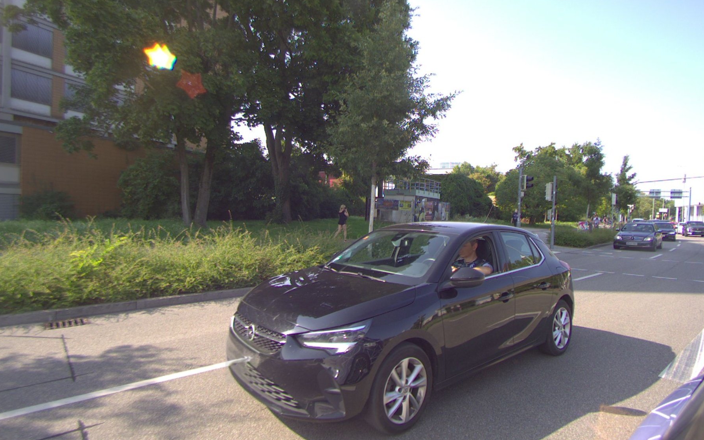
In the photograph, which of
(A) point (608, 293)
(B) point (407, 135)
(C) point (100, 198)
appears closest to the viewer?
(A) point (608, 293)

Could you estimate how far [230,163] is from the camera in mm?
24757

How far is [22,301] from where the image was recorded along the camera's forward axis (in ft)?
18.3

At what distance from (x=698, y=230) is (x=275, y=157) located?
141 feet

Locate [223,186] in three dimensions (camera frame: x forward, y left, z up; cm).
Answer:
(2667, 877, 217)

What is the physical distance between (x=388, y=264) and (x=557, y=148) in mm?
57882

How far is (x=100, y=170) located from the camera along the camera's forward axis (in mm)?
22363

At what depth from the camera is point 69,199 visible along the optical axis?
68.9ft

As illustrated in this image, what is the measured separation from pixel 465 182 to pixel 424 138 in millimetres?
37318

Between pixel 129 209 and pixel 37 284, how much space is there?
19242 mm

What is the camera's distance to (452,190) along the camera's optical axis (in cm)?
4753

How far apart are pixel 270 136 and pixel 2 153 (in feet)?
42.0

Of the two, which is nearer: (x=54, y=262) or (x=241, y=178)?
(x=54, y=262)

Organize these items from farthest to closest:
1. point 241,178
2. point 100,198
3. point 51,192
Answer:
1. point 241,178
2. point 100,198
3. point 51,192

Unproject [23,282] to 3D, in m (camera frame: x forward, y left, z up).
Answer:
(5.50, 4.64, -0.85)

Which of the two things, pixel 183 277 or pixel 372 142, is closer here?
pixel 183 277

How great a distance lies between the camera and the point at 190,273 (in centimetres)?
674

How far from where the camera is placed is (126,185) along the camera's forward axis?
23351 millimetres

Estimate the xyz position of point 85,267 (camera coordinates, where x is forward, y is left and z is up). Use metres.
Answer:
(6.25, 4.28, -0.74)

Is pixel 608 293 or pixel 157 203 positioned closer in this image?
pixel 608 293

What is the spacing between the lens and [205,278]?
6982mm

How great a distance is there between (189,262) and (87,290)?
170 centimetres

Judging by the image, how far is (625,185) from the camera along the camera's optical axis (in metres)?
31.8
